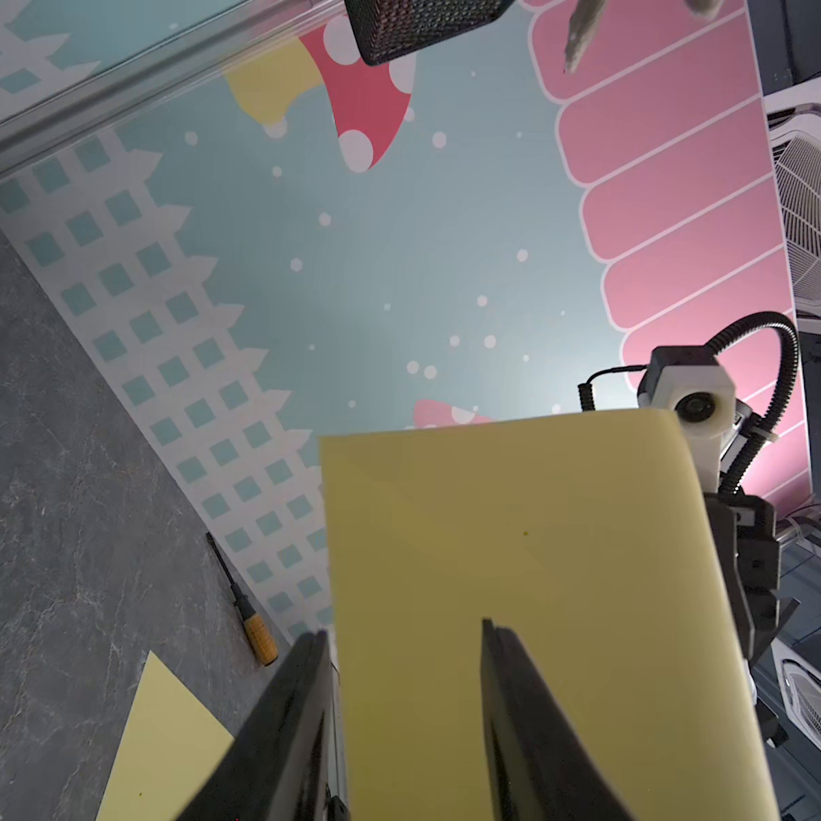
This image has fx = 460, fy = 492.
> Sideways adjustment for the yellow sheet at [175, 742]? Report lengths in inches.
Left 6.8 in
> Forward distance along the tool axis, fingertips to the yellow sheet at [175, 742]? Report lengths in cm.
~14.2 cm
